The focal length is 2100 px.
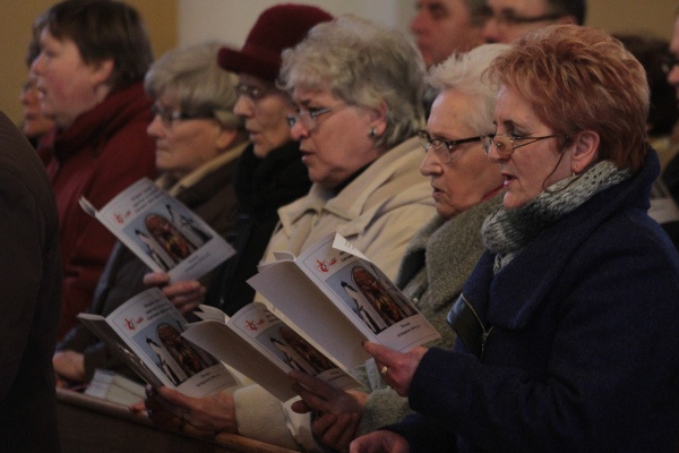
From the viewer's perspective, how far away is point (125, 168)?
9024 mm

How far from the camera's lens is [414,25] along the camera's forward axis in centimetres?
959

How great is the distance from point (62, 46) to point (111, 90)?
0.29 m

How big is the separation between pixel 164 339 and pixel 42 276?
1.04m

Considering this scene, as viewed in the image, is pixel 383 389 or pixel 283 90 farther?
pixel 283 90

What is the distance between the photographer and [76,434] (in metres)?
6.05

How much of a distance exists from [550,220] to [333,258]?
47 cm

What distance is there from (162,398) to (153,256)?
1328mm

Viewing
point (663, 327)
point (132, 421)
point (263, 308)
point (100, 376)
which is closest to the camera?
point (663, 327)

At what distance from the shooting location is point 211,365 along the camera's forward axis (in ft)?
17.7

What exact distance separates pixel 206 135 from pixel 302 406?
3317mm

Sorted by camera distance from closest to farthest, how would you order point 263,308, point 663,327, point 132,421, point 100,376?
1. point 663,327
2. point 263,308
3. point 132,421
4. point 100,376

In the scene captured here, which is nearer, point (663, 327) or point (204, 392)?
point (663, 327)

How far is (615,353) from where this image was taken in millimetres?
3882

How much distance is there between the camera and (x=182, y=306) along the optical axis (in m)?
7.00

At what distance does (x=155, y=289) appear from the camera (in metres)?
5.36

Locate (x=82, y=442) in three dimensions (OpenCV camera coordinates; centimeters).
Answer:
(-74, 62, 601)

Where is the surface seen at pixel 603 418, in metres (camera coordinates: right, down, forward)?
(0.49, 0.35, 3.89)

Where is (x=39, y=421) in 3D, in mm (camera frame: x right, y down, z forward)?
(-624, 406, 4366)

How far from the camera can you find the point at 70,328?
8.50 m

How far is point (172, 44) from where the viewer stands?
47.0 feet

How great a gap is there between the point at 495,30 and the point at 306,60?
5.50 ft

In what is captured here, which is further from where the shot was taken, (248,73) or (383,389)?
(248,73)
